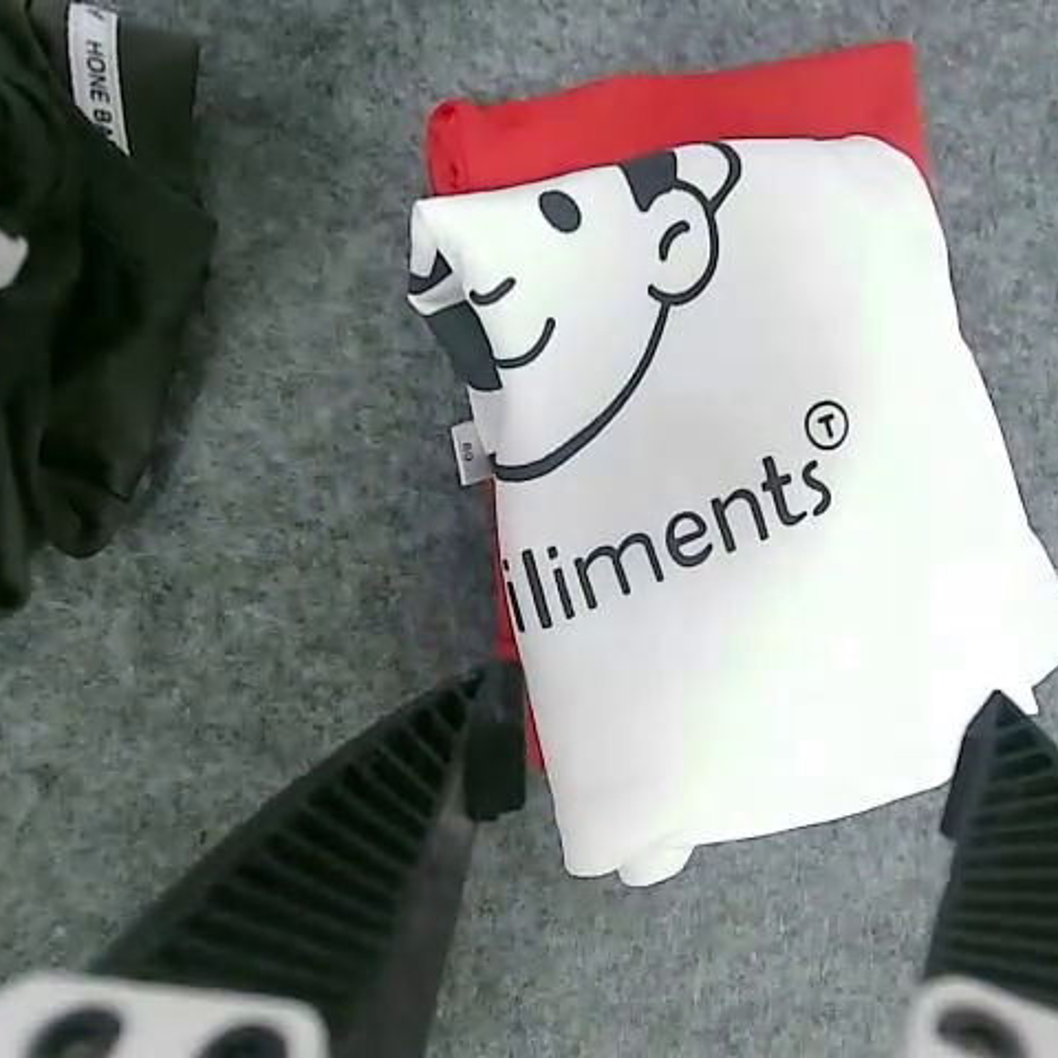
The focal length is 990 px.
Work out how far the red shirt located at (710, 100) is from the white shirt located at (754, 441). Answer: About 3.9in, straight-line.
